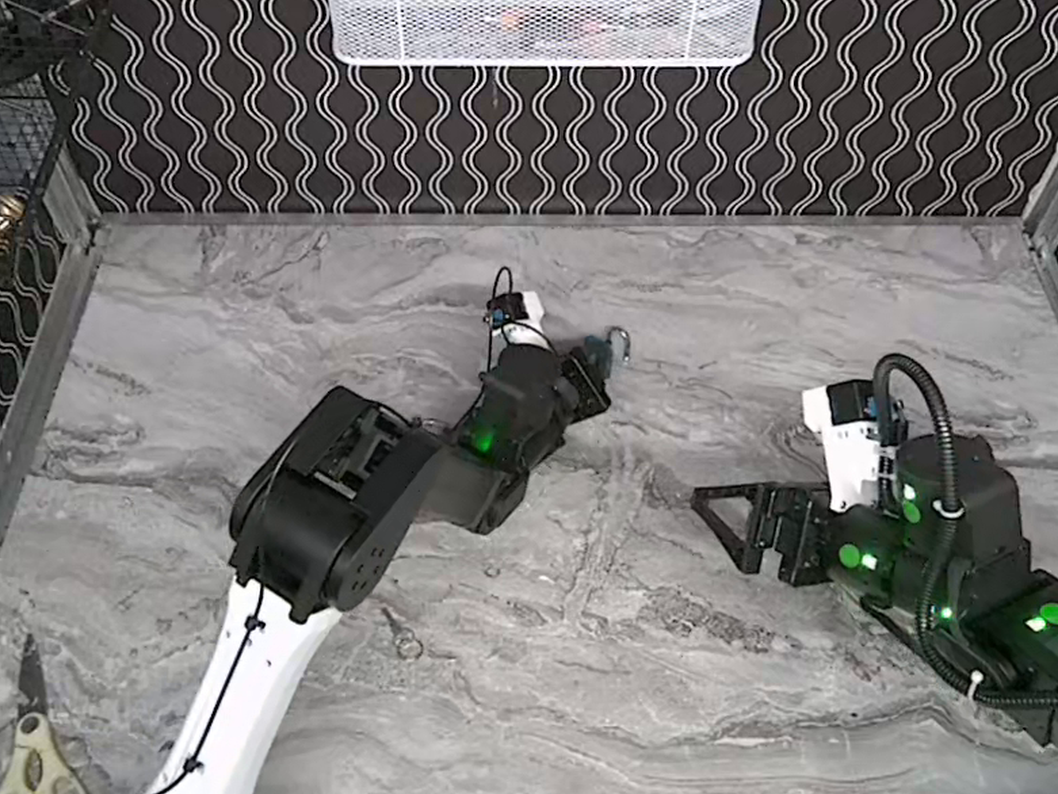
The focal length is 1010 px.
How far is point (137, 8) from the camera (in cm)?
104.9
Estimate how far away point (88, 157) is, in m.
1.194
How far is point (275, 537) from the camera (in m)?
0.628
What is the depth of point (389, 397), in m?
1.072
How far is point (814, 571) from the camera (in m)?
0.708
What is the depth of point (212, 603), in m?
0.929
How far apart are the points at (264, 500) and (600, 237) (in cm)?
67.8
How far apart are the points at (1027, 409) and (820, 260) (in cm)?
27.7
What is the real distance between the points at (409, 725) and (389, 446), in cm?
30.9
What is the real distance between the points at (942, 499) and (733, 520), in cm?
38.5
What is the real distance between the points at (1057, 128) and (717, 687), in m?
0.761
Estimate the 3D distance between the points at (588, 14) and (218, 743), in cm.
70.9
